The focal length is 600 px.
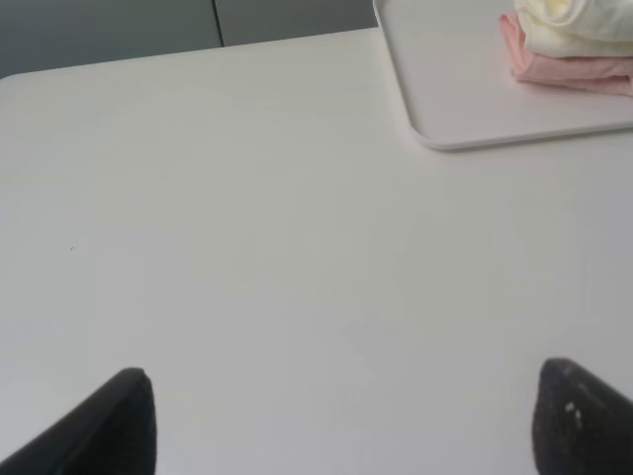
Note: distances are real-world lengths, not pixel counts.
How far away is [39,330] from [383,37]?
0.41 metres

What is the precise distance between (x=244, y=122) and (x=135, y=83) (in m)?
0.13

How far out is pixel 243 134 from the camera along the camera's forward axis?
547 millimetres

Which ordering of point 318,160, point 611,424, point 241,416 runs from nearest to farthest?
point 611,424 < point 241,416 < point 318,160

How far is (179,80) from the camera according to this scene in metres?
0.60

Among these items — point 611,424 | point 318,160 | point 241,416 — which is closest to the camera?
point 611,424

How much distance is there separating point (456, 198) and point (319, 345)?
173 mm

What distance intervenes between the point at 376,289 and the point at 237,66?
30.0 centimetres

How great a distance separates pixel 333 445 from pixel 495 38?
448 millimetres

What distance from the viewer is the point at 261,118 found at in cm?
56.1

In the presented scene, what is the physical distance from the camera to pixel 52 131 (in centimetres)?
55.7

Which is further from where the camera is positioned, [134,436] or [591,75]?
[591,75]

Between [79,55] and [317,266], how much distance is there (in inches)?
14.82

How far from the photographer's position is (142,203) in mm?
497

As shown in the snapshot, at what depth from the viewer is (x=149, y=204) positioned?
1.626ft

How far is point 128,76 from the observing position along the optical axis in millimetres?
607

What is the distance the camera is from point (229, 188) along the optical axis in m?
0.50

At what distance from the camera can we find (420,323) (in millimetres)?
416

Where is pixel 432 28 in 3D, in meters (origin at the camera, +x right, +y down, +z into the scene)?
(0.123, -0.215, 0.632)

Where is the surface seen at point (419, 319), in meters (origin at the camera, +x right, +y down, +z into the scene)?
(0.072, 0.059, 0.417)

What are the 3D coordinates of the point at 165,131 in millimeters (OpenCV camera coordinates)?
(-137, -94, 553)

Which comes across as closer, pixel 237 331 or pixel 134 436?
pixel 134 436

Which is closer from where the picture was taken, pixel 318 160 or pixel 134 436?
pixel 134 436
